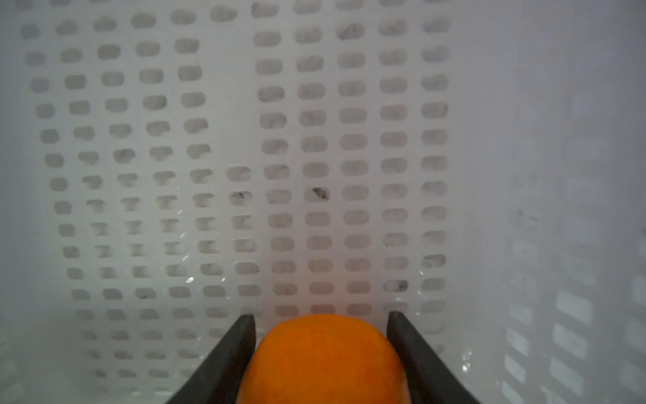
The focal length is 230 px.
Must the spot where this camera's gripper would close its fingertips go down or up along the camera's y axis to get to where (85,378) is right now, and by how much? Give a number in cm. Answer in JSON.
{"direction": "down", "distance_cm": 2.9}

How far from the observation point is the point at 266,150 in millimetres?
90

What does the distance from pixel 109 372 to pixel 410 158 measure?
0.529ft

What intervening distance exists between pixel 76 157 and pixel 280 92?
3.41 inches

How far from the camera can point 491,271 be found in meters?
0.088

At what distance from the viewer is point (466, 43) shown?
82mm

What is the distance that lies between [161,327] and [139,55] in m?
0.107

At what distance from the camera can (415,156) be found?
89mm

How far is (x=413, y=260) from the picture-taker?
0.094 m

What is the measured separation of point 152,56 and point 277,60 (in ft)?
0.159

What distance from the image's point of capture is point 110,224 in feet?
0.311

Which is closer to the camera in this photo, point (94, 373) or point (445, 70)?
point (445, 70)

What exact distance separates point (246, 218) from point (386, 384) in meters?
0.072

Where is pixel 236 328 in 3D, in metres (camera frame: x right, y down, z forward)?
(-0.030, 0.046, 0.083)

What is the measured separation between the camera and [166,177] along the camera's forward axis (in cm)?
9.2

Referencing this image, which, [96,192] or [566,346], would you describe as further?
[96,192]

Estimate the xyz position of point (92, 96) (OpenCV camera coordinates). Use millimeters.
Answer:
(-89, -36, 89)

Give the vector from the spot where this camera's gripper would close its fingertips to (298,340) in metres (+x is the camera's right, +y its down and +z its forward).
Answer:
(-0.006, -0.006, -0.020)

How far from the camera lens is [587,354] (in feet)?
0.209

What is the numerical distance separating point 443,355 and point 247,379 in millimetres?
83

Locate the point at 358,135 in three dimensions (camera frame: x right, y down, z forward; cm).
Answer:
(1.5, -2.2, 8.8)

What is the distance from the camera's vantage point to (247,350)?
3.30 inches

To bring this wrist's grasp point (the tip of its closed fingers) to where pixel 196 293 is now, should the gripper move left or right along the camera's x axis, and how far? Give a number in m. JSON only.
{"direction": "left", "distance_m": 0.052}

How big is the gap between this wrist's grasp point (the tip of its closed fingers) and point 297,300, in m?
0.012
